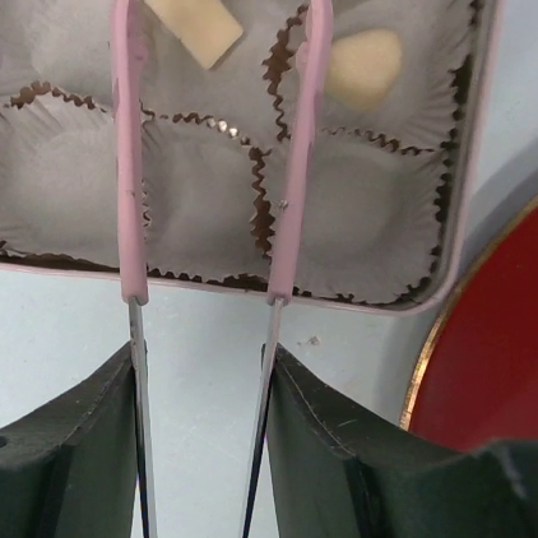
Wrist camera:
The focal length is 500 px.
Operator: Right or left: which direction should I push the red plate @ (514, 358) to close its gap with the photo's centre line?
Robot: Left
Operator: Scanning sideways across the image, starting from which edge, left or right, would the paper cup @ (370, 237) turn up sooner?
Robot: Right
